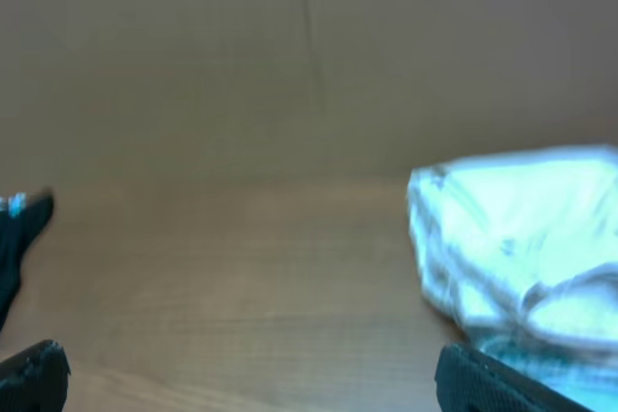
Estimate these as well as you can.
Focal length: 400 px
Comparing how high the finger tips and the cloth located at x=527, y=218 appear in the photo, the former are lower.
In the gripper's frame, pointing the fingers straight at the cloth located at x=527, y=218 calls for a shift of 28cm right and 10cm down.
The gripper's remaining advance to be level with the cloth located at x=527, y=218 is 29cm.
